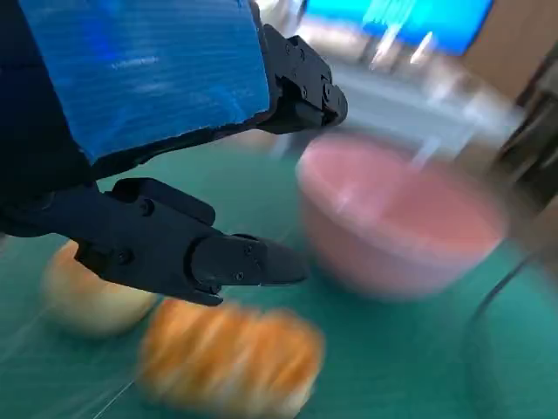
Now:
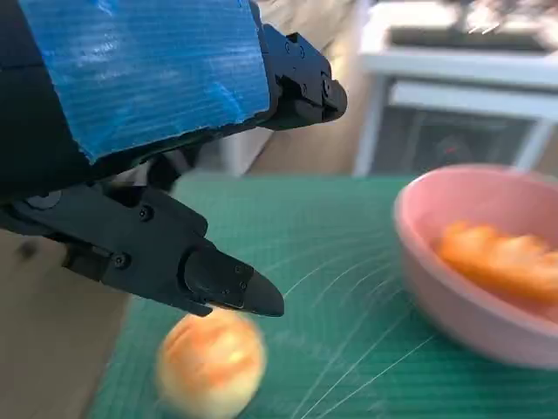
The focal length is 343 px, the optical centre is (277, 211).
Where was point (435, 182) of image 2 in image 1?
[331, 156]
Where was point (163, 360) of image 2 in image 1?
[56, 263]
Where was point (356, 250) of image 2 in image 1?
[258, 212]
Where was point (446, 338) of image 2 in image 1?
[327, 283]
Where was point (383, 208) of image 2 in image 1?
[286, 184]
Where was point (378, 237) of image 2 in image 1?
[280, 205]
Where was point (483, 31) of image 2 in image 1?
[384, 69]
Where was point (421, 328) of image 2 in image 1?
[307, 274]
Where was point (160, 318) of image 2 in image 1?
[52, 242]
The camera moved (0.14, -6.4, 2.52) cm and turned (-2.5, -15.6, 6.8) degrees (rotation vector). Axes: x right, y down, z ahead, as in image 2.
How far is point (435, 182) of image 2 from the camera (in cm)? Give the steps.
Match in image 1: (331, 156)
Lens distortion: small
Without the rotation = (331, 156) rotated by (2.5, 15.6, -6.8) degrees = (426, 123)
Parallax in y = 123 − 182 = -59 px
Pixels from centre = 123 − 211 = -88 px
Depth = (focal length × move down − pixels from centre × move ahead) / parallax = (343 × (-6.4) − (-88) × 2.52) / (-59) = (-2195.2 − (-221.76)) / (-59) = -1973.44 / (-59) = 33.4 cm
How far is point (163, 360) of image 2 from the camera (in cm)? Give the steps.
Match in image 1: (56, 263)
Lens distortion: small
Without the rotation = (56, 263) rotated by (2.5, 15.6, -6.8) degrees = (177, 260)
Parallax in y = 260 − 360 = -100 px
Pixels from centre = 260 − 211 = 49 px
Depth = (focal length × move down − pixels from centre × move ahead) / parallax = (343 × (-6.4) − 49 × 2.52) / (-100) = (-2195.2 − 123.48) / (-100) = -2318.68 / (-100) = 23.2 cm
